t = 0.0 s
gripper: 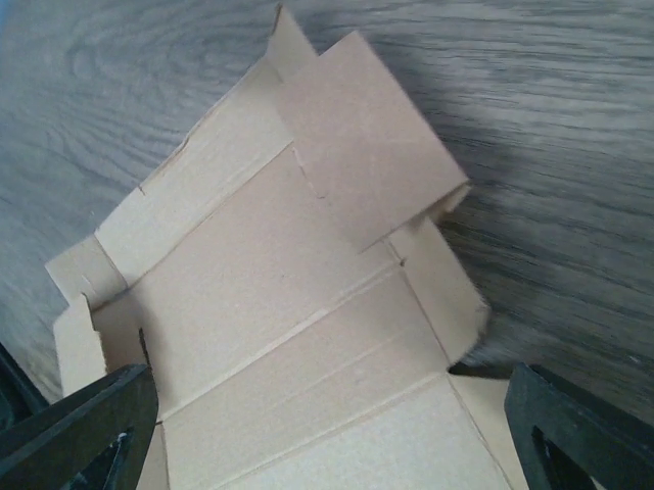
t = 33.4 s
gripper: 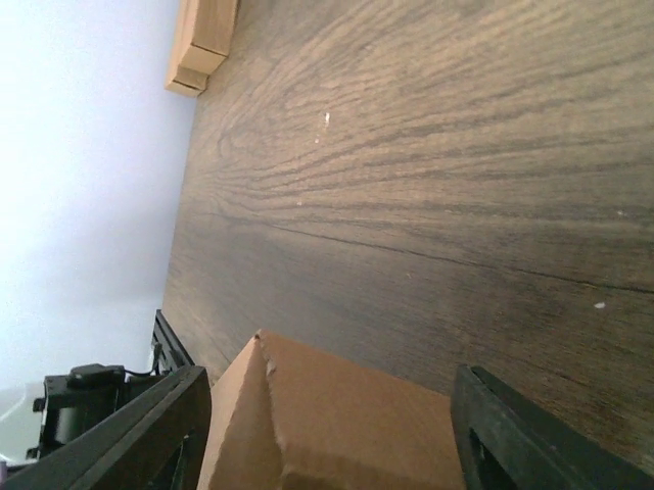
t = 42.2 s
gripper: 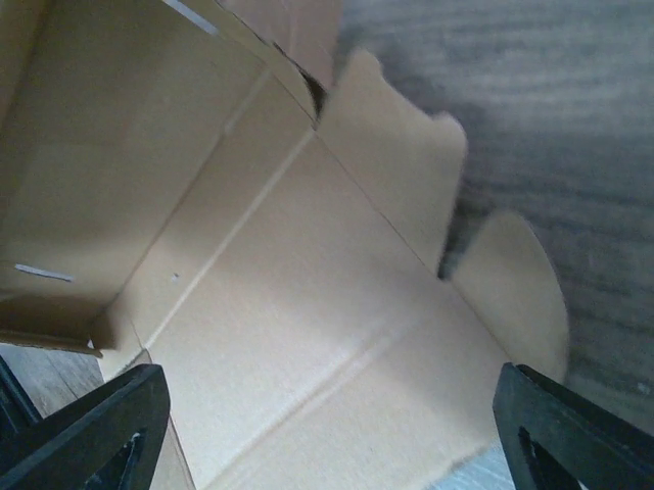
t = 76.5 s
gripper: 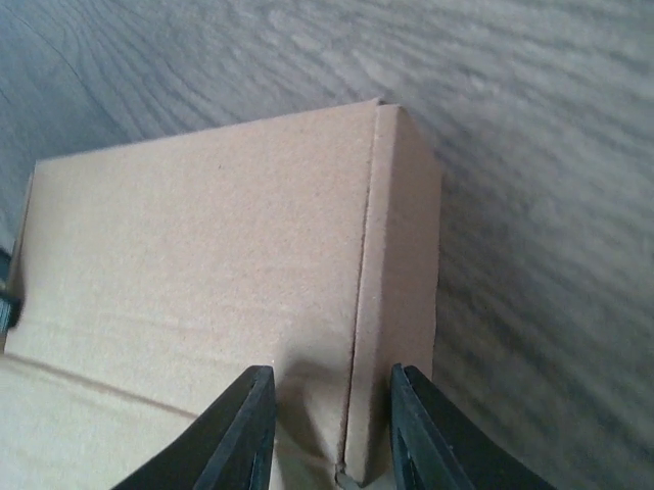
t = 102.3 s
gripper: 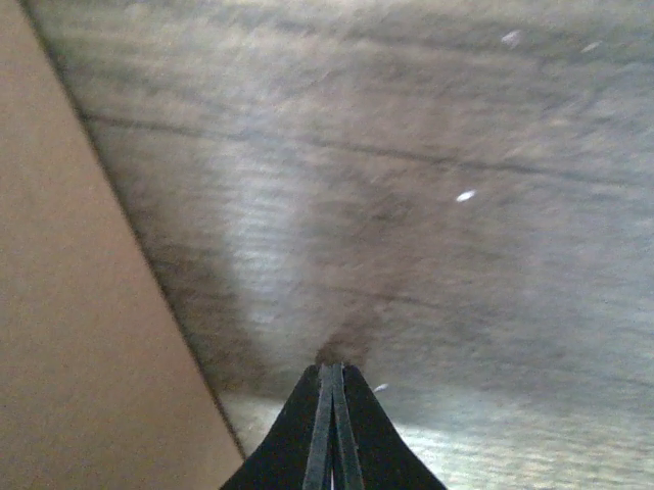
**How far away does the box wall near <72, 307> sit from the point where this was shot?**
2.8 inches.

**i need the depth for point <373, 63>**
2.8 inches.

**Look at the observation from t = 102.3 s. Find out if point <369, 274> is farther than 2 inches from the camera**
Yes.

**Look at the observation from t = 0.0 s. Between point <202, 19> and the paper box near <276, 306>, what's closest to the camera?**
The paper box near <276, 306>.

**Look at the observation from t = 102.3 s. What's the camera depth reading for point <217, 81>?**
3.0 inches.

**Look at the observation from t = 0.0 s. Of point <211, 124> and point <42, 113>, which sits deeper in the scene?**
Point <42, 113>.

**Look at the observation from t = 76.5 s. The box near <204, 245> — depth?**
4.8 inches.

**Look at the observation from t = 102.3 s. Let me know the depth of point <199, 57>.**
3.0 inches.

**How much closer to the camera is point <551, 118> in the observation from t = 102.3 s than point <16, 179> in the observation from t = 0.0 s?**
13.3 inches.

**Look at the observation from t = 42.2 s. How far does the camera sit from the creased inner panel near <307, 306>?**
6.9 inches.

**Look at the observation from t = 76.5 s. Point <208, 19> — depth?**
9.0 inches.

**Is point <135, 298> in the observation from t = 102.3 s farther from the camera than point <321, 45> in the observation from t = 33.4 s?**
No.

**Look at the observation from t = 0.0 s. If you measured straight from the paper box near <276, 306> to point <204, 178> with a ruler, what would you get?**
4.0 inches.

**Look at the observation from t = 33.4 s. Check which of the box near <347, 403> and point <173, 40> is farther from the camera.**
Point <173, 40>.

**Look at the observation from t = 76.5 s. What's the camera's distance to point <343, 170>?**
4.0 inches.

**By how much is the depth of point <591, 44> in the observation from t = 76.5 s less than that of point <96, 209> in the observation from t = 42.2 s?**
3.5 inches.

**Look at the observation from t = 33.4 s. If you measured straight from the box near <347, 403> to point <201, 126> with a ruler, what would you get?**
24.7 inches.

